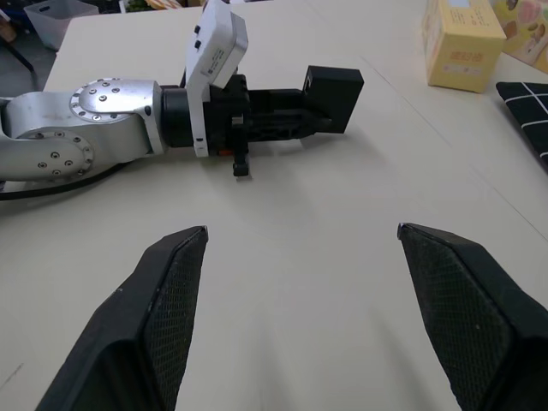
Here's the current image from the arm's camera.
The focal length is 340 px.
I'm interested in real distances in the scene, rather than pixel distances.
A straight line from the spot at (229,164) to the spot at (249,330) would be 14.5 cm long.
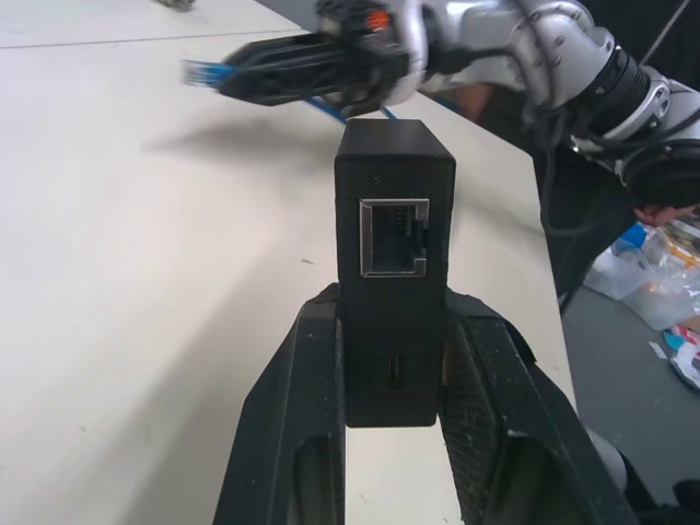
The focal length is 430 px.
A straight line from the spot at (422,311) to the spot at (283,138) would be 26.1 cm long.
